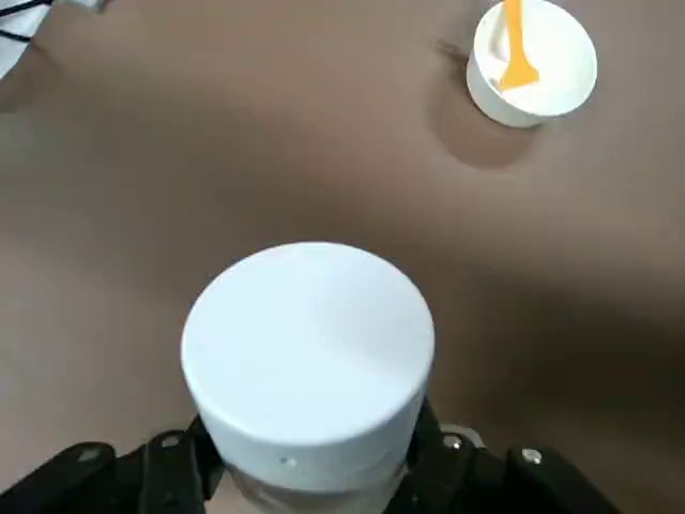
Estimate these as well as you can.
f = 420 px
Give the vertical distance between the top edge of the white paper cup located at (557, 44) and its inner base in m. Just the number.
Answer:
0.031
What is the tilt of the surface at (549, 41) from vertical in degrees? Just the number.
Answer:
48
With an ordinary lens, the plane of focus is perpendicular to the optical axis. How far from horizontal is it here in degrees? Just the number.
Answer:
14
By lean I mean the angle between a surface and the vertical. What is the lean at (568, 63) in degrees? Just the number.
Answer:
40
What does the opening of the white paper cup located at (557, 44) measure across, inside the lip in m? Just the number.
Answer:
0.107
